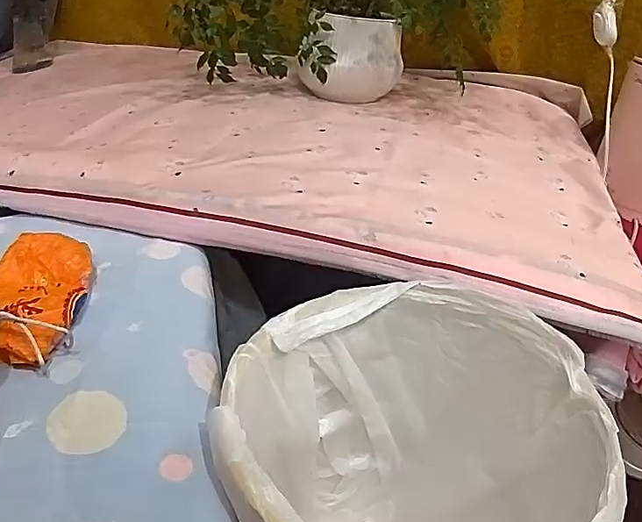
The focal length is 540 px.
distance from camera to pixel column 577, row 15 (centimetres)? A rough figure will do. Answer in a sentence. The z-distance from the camera to pixel column 577, row 15 is 80cm.
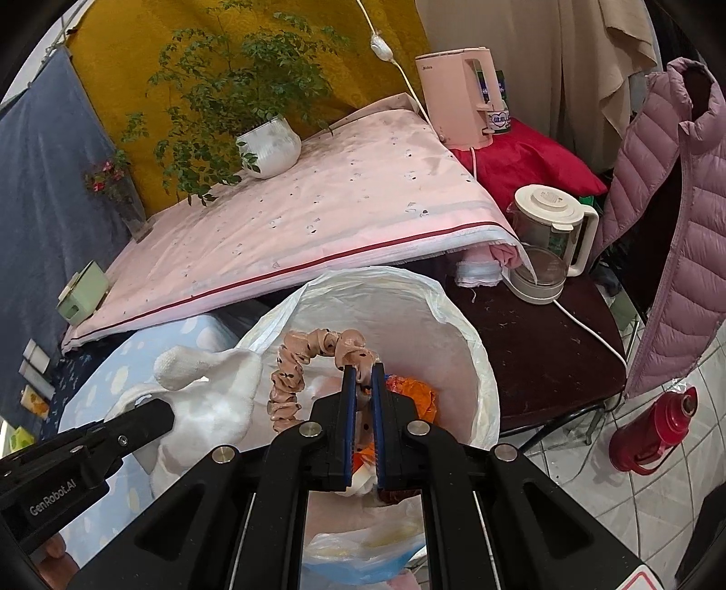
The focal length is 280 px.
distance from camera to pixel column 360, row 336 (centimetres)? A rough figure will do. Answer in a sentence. The z-distance from the camera to pixel column 360, row 336 is 13cm.
